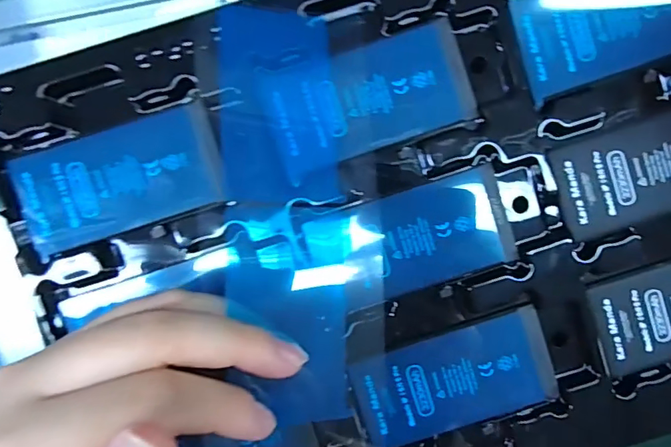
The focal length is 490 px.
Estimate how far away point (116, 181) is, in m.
0.202
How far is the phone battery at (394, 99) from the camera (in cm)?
20.8
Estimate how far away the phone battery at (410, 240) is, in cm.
21.1
